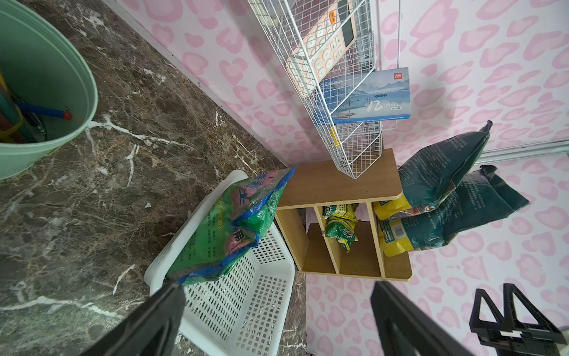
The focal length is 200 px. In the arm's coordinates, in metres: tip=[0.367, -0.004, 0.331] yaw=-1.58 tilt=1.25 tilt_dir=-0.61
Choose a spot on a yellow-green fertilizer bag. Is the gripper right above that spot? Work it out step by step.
Yellow-green fertilizer bag: pixel (236, 224)
Going straight down, the gripper lands at: (55, 281)
Gap right in the picture ≈ 0.125 m
Gap up in the picture ≈ 0.068 m
Picture right, in the arm's axes = (cos(yaw), sin(yaw)) = (cos(-1.58), sin(-1.58)) = (-0.009, -1.000)
Picture up, in the arm's axes = (-sin(yaw), cos(yaw)) = (1.000, -0.009)
Move = gap right · picture right + gap up · picture up = 0.125 · (-0.009, -1.000) + 0.068 · (1.000, -0.009) = (0.067, -0.126) m
Target = tip + move = (0.367, -0.004) + (0.067, -0.126) = (0.434, -0.130) m
Distance to move = √(0.067² + (-0.126)²) = 0.143 m
Lined up (within 0.02 m)? 0.143 ≥ 0.02, so no
